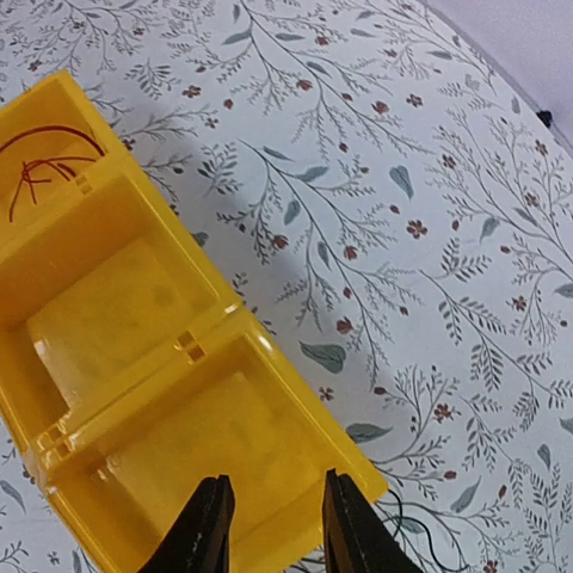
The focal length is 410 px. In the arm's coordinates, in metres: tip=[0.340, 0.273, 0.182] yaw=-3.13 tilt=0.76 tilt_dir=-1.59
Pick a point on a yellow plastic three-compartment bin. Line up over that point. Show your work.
Yellow plastic three-compartment bin: pixel (139, 384)
Where the gripper would land: (266, 444)
Error right in the image ~ -0.064 m
Error up in the image ~ 0.035 m
Image right, in the arm's axes = (cos(yaw), sin(yaw)) = (cos(-3.13), sin(-3.13)) = (-1.000, -0.012)
Image up, in the arm's axes = (-sin(yaw), cos(yaw)) = (0.012, -1.000)
Move = error right * image right + error up * image up = -0.064 * (-1.000, -0.012) + 0.035 * (0.012, -1.000) = (0.064, -0.034) m
Target = tip + move = (0.340, 0.273) + (0.064, -0.034) = (0.404, 0.239) m
Length of the move = sqrt(0.064**2 + (-0.034)**2) = 0.072 m
Lined up before moving (within 0.02 m)? 0.072 >= 0.02, so no
